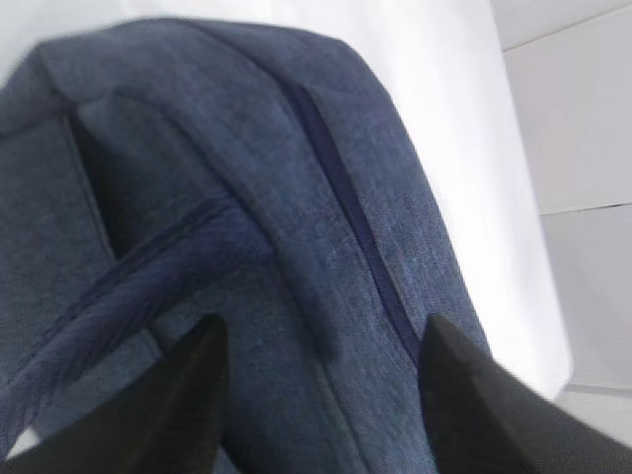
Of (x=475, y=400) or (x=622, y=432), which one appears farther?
(x=622, y=432)

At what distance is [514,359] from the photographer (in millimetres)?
626

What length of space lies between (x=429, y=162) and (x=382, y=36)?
0.144 metres

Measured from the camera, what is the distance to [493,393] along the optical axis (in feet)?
0.274

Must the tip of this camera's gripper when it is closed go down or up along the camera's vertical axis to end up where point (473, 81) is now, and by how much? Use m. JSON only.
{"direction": "up", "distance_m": 0.223}

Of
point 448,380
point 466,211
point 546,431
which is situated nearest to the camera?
point 546,431

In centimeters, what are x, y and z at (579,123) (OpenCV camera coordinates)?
(36.9, -13.7, 68.9)

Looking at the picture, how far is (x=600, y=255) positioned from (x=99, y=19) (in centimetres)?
71.4

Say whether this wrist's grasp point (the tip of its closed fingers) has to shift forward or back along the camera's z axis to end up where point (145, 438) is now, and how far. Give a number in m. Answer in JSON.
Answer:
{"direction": "back", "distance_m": 0.052}

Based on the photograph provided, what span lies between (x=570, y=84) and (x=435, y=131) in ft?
0.852

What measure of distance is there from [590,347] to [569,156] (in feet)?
0.994

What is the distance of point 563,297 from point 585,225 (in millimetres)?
124

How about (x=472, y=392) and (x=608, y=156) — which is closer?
(x=472, y=392)

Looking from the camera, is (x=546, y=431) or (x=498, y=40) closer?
(x=546, y=431)

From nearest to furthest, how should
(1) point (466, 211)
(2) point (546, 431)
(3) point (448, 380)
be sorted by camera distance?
(2) point (546, 431), (3) point (448, 380), (1) point (466, 211)

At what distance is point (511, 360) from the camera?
619 mm

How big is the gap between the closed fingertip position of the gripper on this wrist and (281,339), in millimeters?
13

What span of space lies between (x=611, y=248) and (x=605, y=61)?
26.0 cm

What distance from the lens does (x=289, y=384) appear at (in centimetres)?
12.5

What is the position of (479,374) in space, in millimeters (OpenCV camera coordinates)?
(30, 28, 90)

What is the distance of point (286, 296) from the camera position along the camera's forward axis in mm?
122

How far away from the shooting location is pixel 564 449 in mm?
67

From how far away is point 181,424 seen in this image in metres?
0.081

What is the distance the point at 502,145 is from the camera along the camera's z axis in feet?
2.269

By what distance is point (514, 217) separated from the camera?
2.264 ft

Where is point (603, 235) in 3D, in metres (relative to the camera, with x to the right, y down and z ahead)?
(0.415, 0.021, 0.708)

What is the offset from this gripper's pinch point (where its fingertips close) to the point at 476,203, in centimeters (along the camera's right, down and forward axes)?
(19.9, -5.7, 49.5)
